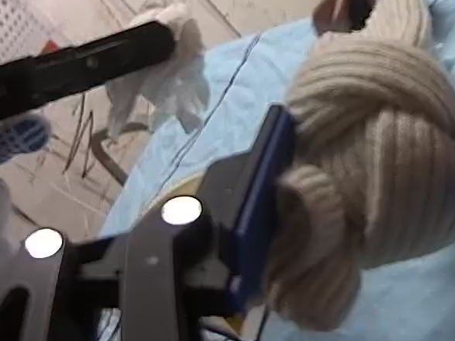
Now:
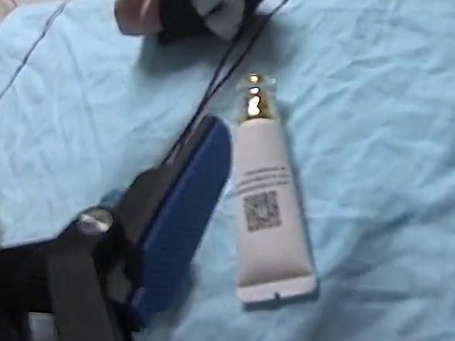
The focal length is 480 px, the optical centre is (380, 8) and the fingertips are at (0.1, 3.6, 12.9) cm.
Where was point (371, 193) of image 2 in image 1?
out of view
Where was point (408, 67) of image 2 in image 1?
out of view
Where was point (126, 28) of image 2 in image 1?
[324, 30]
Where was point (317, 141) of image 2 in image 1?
out of view
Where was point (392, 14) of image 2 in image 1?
out of view
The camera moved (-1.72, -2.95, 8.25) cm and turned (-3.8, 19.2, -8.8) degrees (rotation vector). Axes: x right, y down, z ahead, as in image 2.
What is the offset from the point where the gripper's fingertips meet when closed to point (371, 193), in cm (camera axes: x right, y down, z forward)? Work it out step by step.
In image 1: out of view, so can't triangulate
Estimated depth ≈ 15.6 cm
Right of the camera ≈ -0.3 cm
Down from the camera ≈ 6.4 cm
Offset = (right, down, depth) − fingertips = (-0.3, 6.4, 15.6) − (0.1, 3.6, 12.9) = (-0.4, 2.8, 2.7) cm
Between the fingers? no
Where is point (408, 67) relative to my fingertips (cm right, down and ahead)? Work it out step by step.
In image 1: out of view, so can't triangulate
Estimated depth ≈ 19.0 cm
Right of the camera = (x − centre x) × depth / focal length = (408 − 380) × 19.0 / 480 = 1.1 cm
Down from the camera = (y − centre y) × depth / focal length = (67 − 8) × 19.0 / 480 = 2.3 cm
Offset = (right, down, depth) − fingertips = (1.1, 2.3, 19.0) − (0.1, 3.6, 12.9) = (1.0, -1.3, 6.1) cm
Between the fingers? no
